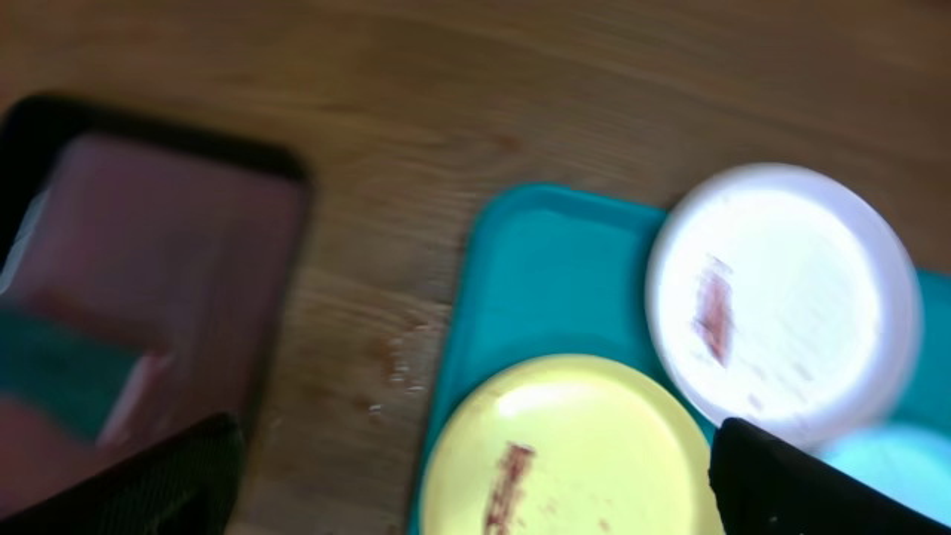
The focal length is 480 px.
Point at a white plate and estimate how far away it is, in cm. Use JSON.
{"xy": [780, 297], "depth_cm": 33.5}
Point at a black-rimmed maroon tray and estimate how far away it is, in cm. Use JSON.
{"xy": [164, 254], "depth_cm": 31.1}
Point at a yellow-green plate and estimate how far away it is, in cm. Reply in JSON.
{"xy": [572, 445], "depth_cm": 31.2}
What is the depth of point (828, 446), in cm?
31.4
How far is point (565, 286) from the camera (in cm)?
33.3
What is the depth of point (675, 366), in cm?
31.7
